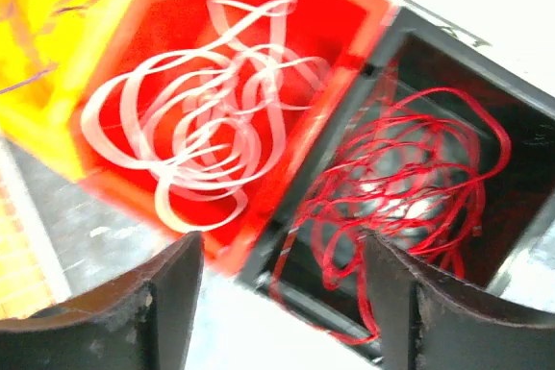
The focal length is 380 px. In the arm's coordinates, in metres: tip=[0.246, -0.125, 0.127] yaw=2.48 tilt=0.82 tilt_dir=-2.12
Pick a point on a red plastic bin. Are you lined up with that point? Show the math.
Red plastic bin: pixel (340, 19)
Where the gripper would land, going straight down: (293, 224)
Offset right in the picture ≈ 0.024 m
Offset up in the picture ≈ 0.110 m
Picture right, in the arm's axes = (cos(yaw), sin(yaw)) = (cos(2.48), sin(2.48)) = (-0.789, 0.614)
Picture up, in the arm's axes = (-sin(yaw), cos(yaw)) = (-0.614, -0.789)
Move = offset right · picture right + offset up · picture up = 0.024 · (-0.789, 0.614) + 0.110 · (-0.614, -0.789) = (-0.086, -0.072) m
Goal = tip + move = (0.246, -0.125) + (-0.086, -0.072) = (0.160, -0.197) m
Length of the move = √((-0.086)² + (-0.072)²) = 0.112 m
Lined up (within 0.02 m)? 0.112 ≥ 0.02, so no
